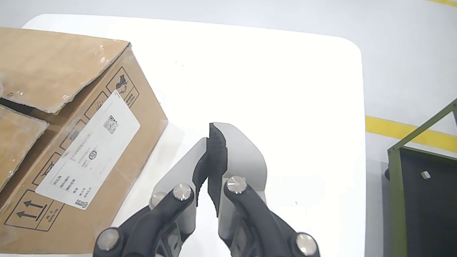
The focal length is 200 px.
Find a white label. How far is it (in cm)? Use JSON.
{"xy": [84, 152], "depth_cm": 20.9}
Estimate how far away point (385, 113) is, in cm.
101.6
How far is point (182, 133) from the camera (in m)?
0.352
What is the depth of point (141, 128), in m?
0.283
